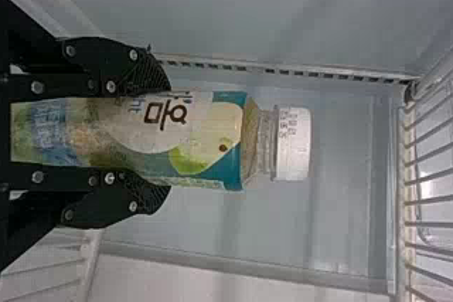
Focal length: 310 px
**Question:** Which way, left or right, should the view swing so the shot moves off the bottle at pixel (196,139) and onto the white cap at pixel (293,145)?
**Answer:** Right.

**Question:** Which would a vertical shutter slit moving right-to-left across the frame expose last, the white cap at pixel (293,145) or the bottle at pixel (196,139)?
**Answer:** The bottle.

